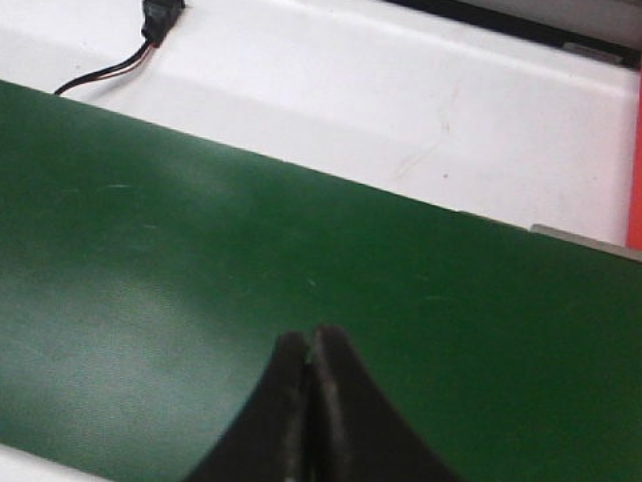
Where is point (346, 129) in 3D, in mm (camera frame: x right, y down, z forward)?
(16, -67, 391)

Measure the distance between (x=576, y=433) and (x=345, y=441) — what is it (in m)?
0.213

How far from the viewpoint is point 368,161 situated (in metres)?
0.383

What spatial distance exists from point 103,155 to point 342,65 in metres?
0.174

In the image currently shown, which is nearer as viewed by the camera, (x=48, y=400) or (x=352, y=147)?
(x=48, y=400)

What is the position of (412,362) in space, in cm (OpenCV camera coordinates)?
(3.7, 5.0, 27.0)

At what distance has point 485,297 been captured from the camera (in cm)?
28.2

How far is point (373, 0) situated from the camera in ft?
1.405

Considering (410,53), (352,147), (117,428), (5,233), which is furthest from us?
(410,53)

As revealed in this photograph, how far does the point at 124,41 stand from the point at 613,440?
13.59 inches

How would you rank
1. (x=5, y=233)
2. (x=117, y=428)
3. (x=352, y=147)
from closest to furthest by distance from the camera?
(x=117, y=428) < (x=5, y=233) < (x=352, y=147)

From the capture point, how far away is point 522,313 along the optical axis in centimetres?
28.0

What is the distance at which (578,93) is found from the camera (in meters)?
0.408

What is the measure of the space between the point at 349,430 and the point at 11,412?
0.699 feet

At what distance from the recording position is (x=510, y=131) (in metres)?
0.396

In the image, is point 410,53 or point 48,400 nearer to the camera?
point 48,400

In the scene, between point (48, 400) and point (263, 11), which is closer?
point (48, 400)

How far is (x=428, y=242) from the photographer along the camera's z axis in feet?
0.950

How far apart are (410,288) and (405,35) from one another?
8.17 inches

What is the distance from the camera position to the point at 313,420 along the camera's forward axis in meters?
0.091

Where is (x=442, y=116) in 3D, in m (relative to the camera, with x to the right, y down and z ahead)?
(0.075, -0.076, 0.397)

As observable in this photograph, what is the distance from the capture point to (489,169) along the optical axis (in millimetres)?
385

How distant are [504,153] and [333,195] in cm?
14.3
